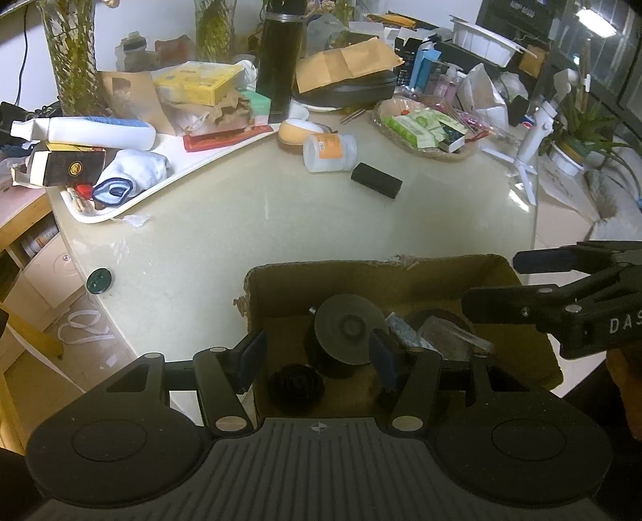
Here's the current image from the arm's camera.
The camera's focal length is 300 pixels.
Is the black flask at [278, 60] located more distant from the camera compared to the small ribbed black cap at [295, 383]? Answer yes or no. yes
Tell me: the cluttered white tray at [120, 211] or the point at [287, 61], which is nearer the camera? the cluttered white tray at [120, 211]
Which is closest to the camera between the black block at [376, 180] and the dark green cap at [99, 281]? the dark green cap
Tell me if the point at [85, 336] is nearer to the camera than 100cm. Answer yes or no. yes
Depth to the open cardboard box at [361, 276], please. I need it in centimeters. approximately 22.3cm
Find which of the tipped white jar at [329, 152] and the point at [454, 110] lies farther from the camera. the point at [454, 110]
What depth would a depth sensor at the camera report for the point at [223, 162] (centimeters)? approximately 38.5cm
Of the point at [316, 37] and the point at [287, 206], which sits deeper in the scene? the point at [316, 37]
